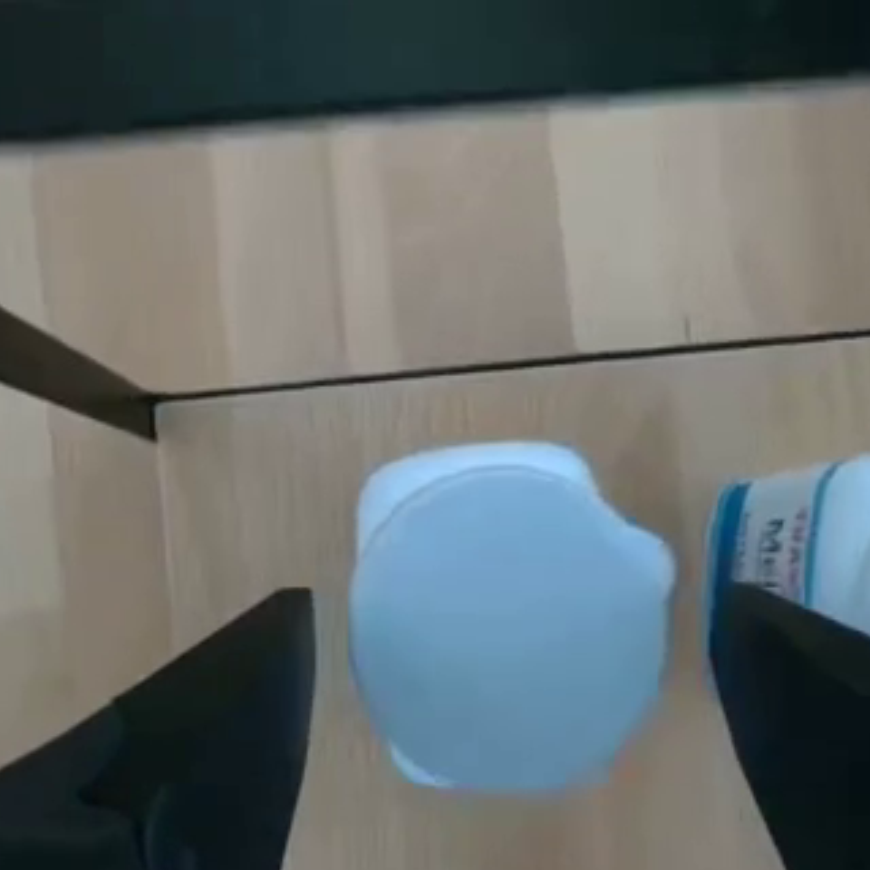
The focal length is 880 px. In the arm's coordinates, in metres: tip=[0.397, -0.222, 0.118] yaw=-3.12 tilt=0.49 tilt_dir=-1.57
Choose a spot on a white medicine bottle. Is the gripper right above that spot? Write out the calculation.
White medicine bottle: pixel (504, 613)
Going straight down, the gripper lands at: (514, 632)
Offset right in the image ≈ -0.002 m
Offset up in the image ≈ 0.002 m
Image right, in the arm's axes = (cos(yaw), sin(yaw)) = (cos(-3.12), sin(-3.12)) = (-1.000, -0.022)
Image up, in the arm's axes = (-sin(yaw), cos(yaw)) = (0.022, -1.000)
Move = offset right × image right + offset up × image up = -0.002 × (-1.000, -0.022) + 0.002 × (0.022, -1.000) = (0.002, -0.002) m
Target = tip + move = (0.397, -0.222) + (0.002, -0.002) = (0.399, -0.224) m
Distance to move = √(0.002² + (-0.002)²) = 0.003 m
Lined up (within 0.02 m)? 0.003 < 0.02, so yes
